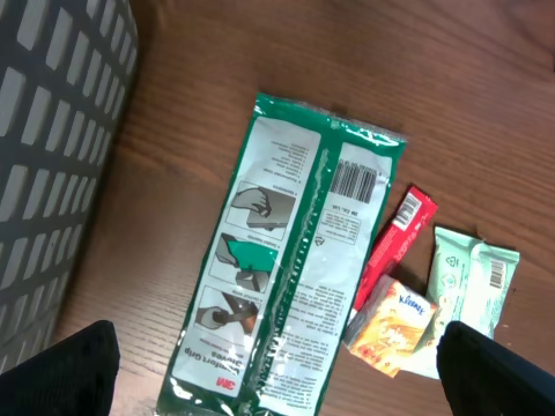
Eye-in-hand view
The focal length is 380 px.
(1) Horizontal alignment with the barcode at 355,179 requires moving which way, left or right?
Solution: right
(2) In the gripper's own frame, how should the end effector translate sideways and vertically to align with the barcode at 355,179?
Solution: right 69 mm / down 50 mm
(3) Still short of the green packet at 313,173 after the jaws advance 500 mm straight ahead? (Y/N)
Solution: N
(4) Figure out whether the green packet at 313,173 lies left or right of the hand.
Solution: right
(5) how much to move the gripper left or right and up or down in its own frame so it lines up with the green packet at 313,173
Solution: right 32 mm / down 45 mm
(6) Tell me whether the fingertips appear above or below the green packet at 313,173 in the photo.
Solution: below
